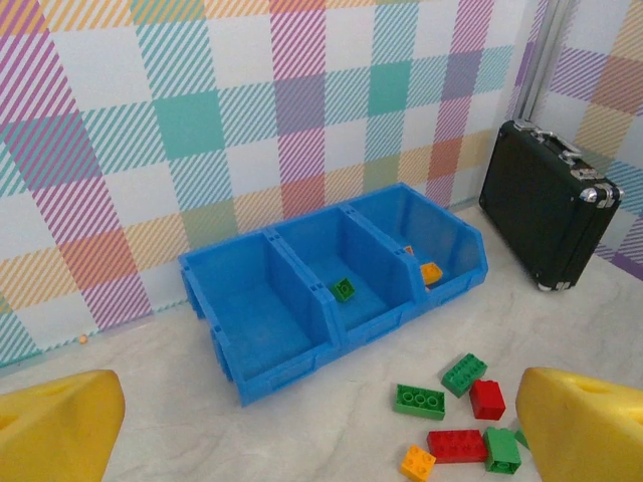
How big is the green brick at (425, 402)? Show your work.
Physical size ≈ 6.4 cm
Edge pixels: (396, 397), (444, 406)
Size in the image = √((444 − 396)² + (406 − 397)²) = 49 px
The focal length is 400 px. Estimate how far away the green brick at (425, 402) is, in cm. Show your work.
Distance from the camera = focal length × physical size ÷ size in the image = 400 × 6.4 ÷ 49 = 52.2 cm
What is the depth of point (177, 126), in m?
0.549
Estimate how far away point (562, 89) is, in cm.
82.3
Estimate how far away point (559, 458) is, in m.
0.079
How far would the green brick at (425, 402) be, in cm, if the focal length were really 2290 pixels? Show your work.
Distance from the camera = focal length × physical size ÷ size in the image = 2290 × 6.4 ÷ 49 = 299.1 cm
